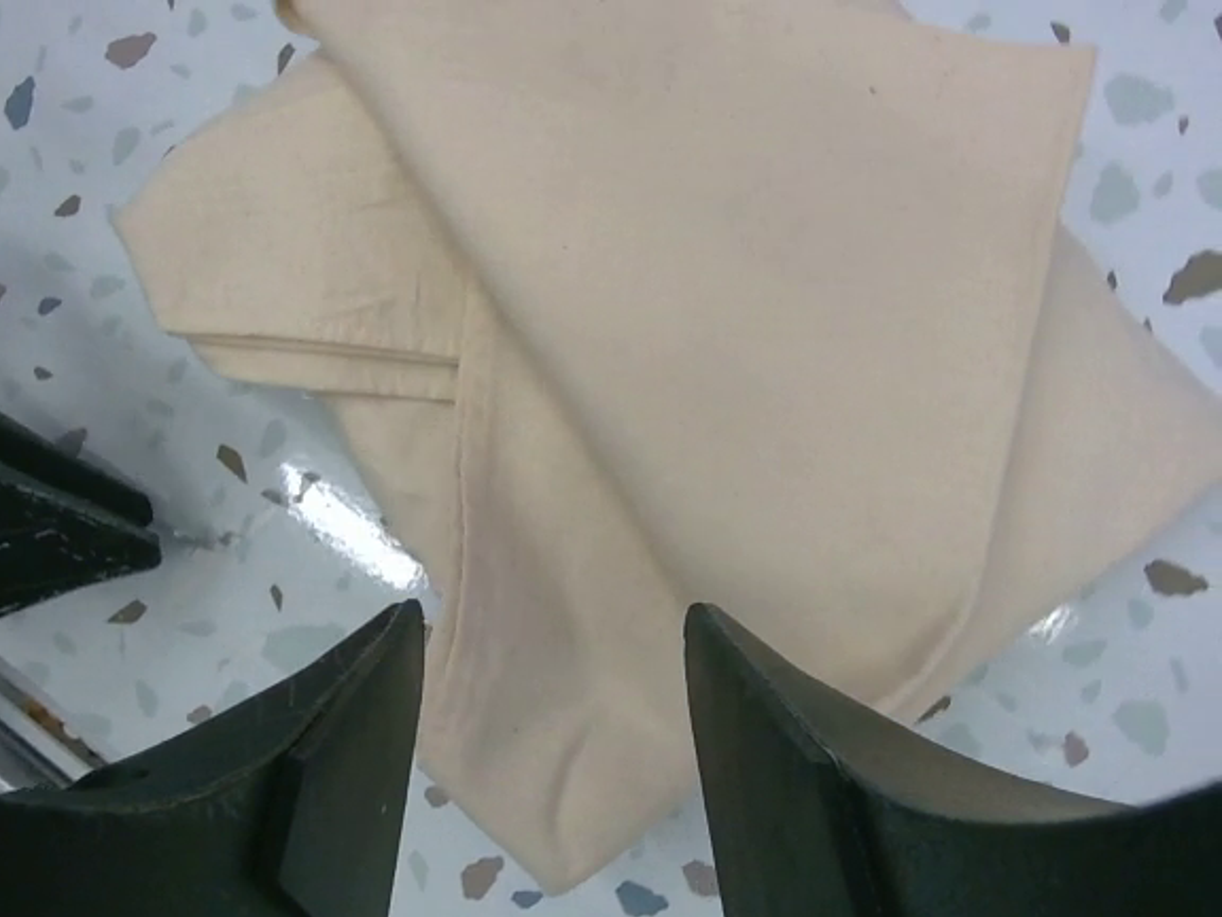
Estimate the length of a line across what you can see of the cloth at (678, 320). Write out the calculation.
Actual size ≈ 21.8 cm
Edge pixels: (366, 475), (1077, 123)
Apparent size = √((1077 - 366)² + (475 - 123)²) = 793 px
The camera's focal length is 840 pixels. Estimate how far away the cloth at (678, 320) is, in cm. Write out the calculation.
Distance from the camera = focal length × actual size / apparent size = 840 × 21.8 / 793 = 23.1 cm
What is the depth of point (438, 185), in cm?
22.6
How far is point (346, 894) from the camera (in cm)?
9.6
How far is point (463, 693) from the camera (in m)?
0.236
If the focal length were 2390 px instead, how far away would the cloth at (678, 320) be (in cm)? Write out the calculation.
Distance from the camera = focal length × actual size / apparent size = 2390 × 21.8 / 793 = 65.7 cm
